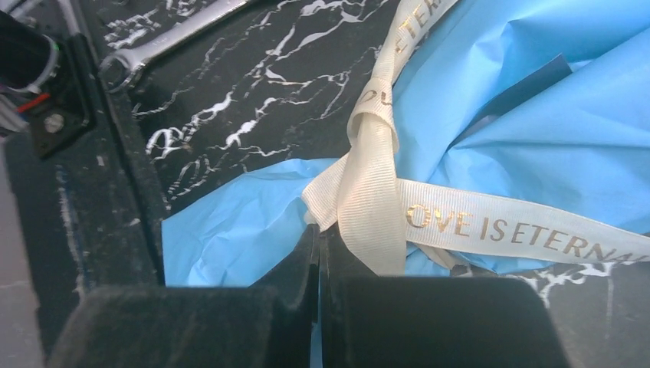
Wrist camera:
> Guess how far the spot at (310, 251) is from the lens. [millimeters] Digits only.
105
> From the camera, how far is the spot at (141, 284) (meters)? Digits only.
0.260
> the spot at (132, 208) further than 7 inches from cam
yes
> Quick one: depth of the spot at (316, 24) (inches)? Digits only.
10.4
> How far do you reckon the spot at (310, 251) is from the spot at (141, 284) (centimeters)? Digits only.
21.6
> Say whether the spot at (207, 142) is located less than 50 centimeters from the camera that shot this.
yes
